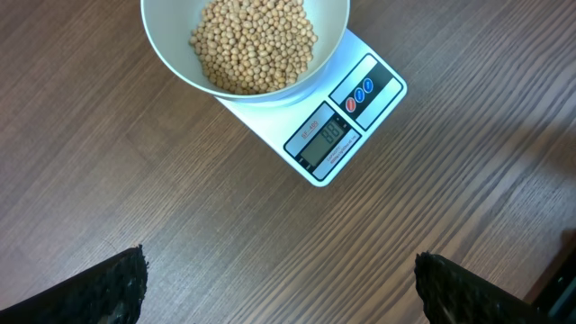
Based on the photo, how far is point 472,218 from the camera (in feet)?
1.04

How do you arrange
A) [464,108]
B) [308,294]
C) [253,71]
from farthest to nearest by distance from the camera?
[464,108], [308,294], [253,71]

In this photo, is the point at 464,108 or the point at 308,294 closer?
the point at 308,294

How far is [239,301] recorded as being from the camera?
0.31 m

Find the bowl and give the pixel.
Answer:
(171, 55)

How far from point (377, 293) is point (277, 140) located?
193 mm

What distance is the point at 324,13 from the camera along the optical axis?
0.884ft

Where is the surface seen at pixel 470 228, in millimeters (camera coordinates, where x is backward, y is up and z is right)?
(-316, -71, 198)

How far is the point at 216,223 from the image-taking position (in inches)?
12.36

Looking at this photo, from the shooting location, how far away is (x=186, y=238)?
31.2cm

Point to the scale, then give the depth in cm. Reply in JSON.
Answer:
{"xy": [337, 135], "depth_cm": 30.8}

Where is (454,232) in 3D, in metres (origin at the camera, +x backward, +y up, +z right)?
(-0.315, -0.076, 0.180)

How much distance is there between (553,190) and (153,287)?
0.45 meters

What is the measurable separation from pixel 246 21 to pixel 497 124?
11.64 inches

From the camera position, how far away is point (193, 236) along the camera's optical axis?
0.31 m

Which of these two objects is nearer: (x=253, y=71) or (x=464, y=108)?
(x=253, y=71)

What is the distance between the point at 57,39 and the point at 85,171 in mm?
161

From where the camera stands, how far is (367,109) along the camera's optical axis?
31.2cm

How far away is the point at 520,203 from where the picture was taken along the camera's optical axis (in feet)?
1.04
